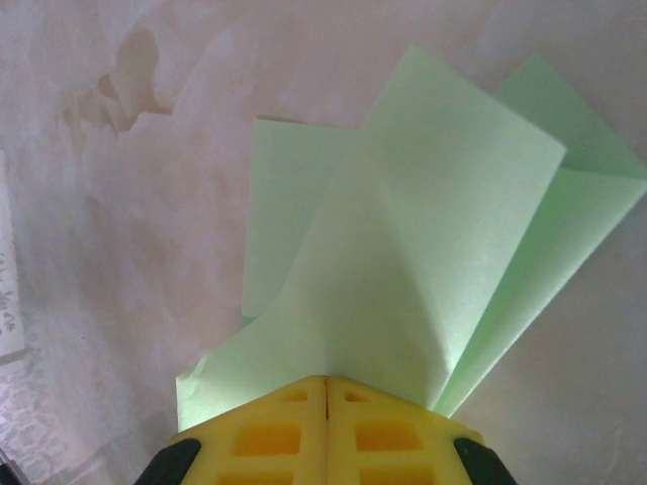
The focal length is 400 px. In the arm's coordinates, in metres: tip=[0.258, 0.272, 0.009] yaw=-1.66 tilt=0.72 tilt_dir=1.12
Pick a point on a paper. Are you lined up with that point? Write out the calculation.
Paper: pixel (404, 243)
Where the gripper would land if lowered vertically: (330, 393)
Gap right in the image ≈ 0.019 m
Gap up in the image ≈ 0.040 m
Image right, in the arm's axes = (cos(yaw), sin(yaw)) = (cos(-1.66), sin(-1.66)) = (-0.089, -0.996)
Image up, in the arm's axes = (-sin(yaw), cos(yaw)) = (0.996, -0.089)
Move = gap right * image right + gap up * image up = 0.019 * (-0.089, -0.996) + 0.040 * (0.996, -0.089) = (0.038, -0.022) m
Target = tip + move = (0.258, 0.272) + (0.038, -0.022) = (0.296, 0.250) m
Distance to move = sqrt(0.038^2 + (-0.022)^2) = 0.044 m
Lined up (within 0.02 m)? 0.044 >= 0.02, so no
